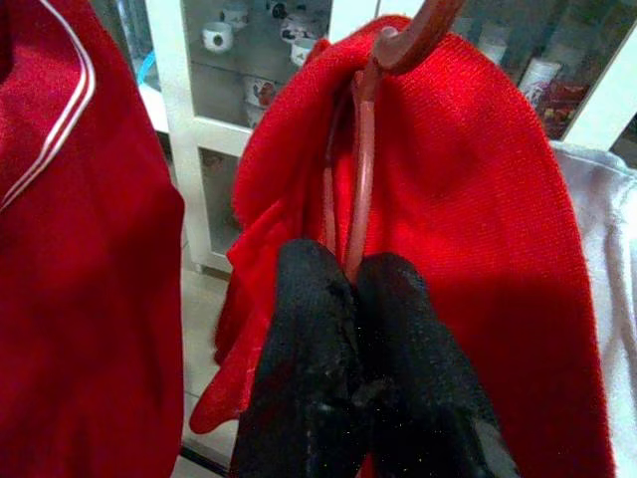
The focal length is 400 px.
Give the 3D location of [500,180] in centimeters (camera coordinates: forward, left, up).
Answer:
(9.8, -4.4, 1.3)

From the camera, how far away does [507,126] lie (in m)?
0.09

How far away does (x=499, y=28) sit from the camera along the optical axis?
1.702 feet

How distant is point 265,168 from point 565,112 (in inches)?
23.05

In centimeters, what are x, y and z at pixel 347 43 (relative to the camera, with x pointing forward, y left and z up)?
(10.0, -0.7, 4.7)

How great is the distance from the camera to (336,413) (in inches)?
2.20

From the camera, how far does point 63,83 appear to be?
0.24 metres

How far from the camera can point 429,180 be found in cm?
11.1

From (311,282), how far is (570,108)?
62.1cm

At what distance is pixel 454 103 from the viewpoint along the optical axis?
9.5 cm

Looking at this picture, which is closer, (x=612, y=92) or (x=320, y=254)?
(x=320, y=254)

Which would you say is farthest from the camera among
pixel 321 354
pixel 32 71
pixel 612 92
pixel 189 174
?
pixel 189 174

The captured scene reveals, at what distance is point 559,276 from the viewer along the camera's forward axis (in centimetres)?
9.3

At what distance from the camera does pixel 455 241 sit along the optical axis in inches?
4.45

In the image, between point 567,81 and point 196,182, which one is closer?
point 567,81

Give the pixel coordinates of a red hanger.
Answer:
[359, 148]

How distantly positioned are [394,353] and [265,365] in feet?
0.07

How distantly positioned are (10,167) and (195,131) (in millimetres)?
580
